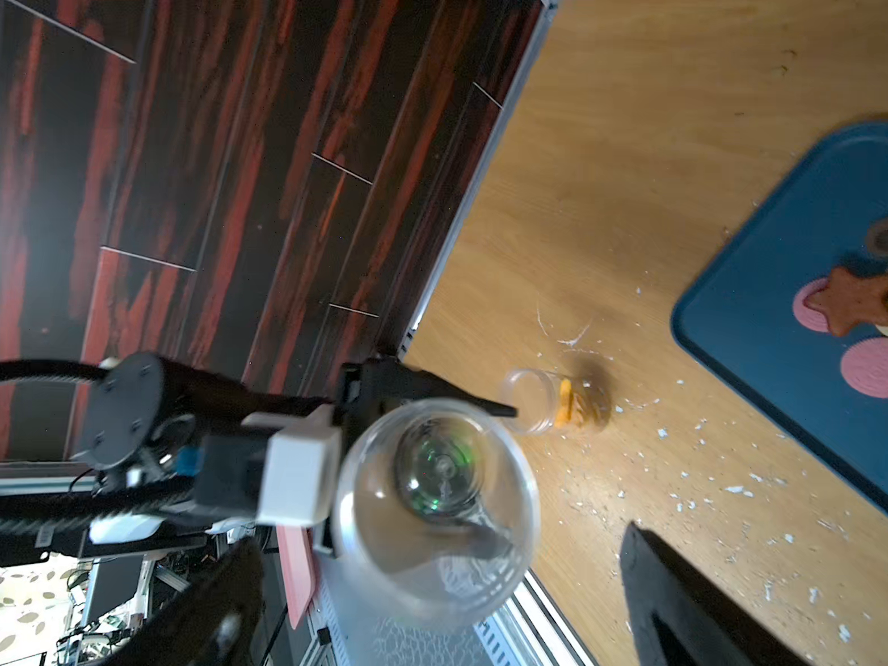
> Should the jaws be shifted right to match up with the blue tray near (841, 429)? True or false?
true
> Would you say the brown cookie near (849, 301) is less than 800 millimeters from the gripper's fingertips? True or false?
true
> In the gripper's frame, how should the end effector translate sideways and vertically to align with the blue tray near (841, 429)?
To line the gripper up with the blue tray near (841, 429) in its own frame, it should move 316 millimeters right and 106 millimeters down.
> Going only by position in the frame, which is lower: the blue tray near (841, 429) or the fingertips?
In the frame, the fingertips appear lower than the blue tray near (841, 429).
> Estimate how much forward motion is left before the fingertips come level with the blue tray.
178 millimeters from the fingertips.
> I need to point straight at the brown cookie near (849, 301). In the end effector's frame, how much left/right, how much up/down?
It's 316 millimeters right and 21 millimeters down in the gripper's frame.
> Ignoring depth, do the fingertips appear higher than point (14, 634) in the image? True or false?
True.
